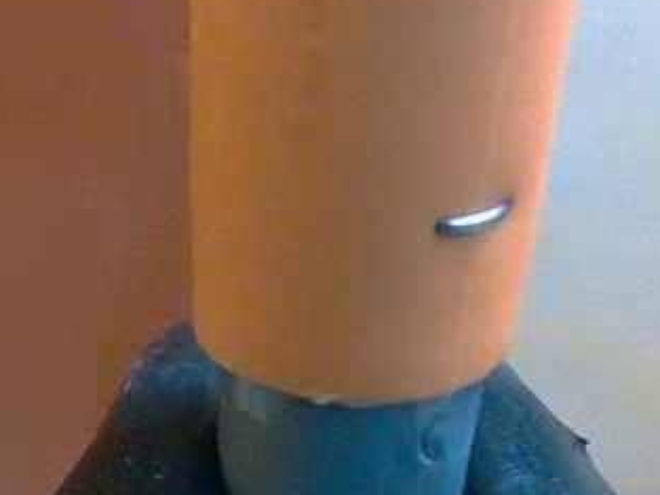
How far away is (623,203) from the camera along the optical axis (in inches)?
23.90

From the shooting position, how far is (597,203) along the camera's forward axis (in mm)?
603

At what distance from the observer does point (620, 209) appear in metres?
0.61

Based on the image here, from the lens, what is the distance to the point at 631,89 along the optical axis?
572 millimetres

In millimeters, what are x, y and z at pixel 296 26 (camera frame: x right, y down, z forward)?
(-2, -15, 62)

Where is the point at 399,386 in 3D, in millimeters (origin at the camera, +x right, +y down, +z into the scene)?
(5, 9, 59)

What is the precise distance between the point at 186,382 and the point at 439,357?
0.02 metres

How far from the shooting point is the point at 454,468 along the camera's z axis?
65mm

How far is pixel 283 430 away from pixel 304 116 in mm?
22

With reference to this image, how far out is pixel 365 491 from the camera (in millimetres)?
62

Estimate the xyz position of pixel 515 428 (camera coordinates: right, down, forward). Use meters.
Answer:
(0.015, 0.015, 0.070)

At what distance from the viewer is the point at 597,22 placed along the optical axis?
21.53 inches

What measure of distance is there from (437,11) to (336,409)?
0.092 ft

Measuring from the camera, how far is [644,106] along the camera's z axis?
1.898 ft

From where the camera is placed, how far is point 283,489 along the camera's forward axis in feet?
0.21

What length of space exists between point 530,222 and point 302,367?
0.02m

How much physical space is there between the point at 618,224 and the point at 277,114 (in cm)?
58.7
